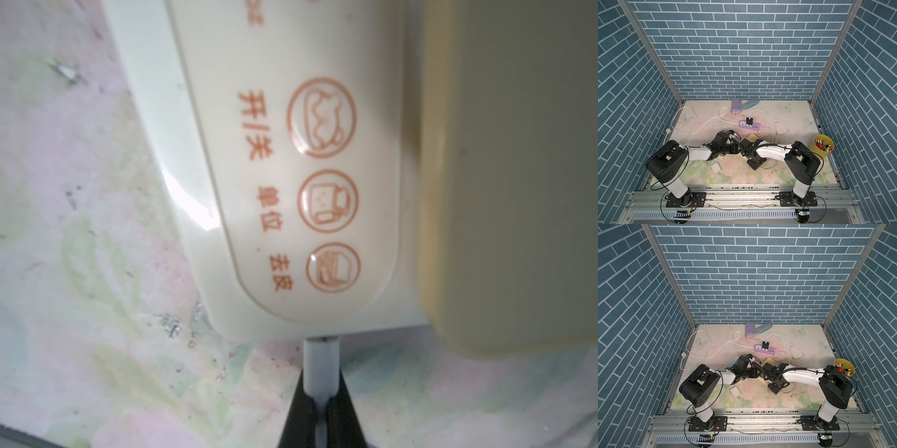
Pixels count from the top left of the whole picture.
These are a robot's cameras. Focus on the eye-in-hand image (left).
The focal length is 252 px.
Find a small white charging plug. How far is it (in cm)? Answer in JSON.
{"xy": [320, 360], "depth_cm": 7.5}
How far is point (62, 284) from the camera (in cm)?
7.9
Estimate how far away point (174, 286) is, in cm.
8.1
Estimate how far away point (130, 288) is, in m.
0.08
